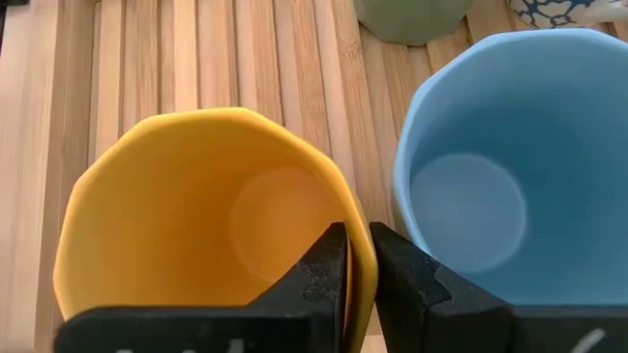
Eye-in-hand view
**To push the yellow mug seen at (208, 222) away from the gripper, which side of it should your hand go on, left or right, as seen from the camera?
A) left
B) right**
B

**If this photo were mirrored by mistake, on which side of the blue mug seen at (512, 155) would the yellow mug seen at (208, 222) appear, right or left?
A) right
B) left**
A

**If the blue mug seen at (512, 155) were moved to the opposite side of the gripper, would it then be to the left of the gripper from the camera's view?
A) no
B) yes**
B

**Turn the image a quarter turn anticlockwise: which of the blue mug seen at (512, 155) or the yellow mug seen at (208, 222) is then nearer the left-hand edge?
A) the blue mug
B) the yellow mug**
A

